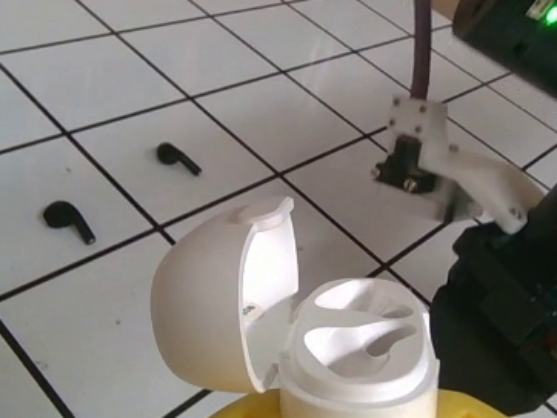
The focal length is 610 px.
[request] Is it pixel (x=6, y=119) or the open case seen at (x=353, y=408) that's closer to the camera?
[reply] the open case seen at (x=353, y=408)
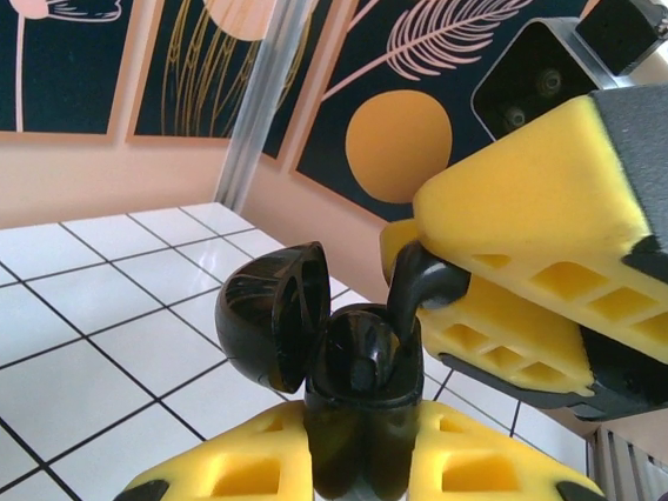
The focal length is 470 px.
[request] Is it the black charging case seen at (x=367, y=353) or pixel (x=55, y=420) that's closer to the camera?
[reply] the black charging case seen at (x=367, y=353)
